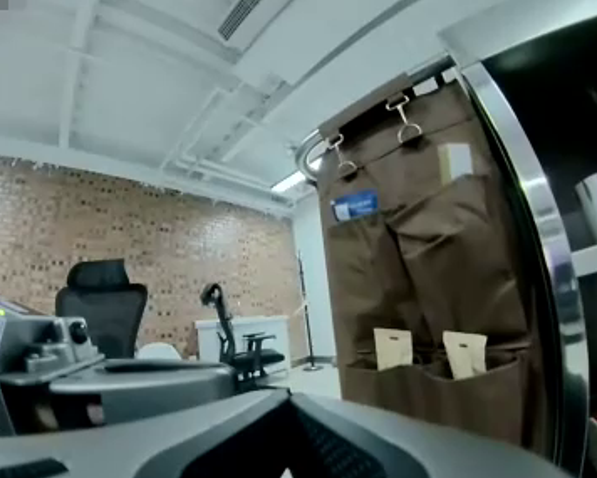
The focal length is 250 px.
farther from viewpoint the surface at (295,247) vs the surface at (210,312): the surface at (295,247)
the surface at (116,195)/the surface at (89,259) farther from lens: the surface at (116,195)
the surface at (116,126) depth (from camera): 2.19 m
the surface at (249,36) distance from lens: 1.50 m
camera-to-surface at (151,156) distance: 2.73 m
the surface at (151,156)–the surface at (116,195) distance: 0.64 m
